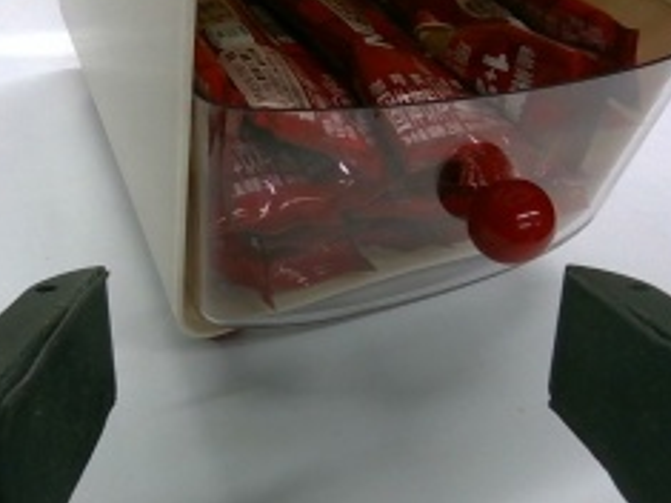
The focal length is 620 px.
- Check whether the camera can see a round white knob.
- no
- Distance of the spot at 129,412 from the lens?
- 14.5 cm
- Where in the image do you see the red knob, and how far from the camera (in centimeters)?
- 509,218, 12.4 cm
- What's the z-distance of the spot at 438,10 from the camera?
- 17.0 cm
